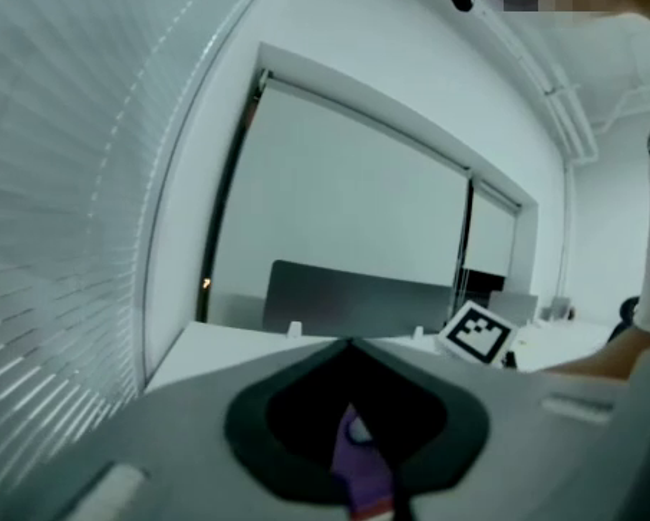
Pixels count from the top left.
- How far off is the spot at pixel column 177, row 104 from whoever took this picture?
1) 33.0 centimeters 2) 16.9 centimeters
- 1
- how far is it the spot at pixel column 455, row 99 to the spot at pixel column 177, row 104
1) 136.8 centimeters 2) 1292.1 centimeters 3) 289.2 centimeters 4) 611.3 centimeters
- 1
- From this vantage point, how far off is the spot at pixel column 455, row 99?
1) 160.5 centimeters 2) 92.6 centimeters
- 2
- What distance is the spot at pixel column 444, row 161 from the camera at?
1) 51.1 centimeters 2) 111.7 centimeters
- 2
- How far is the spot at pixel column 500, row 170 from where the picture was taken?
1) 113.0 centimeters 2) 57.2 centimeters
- 1
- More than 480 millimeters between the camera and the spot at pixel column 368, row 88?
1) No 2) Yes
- 2
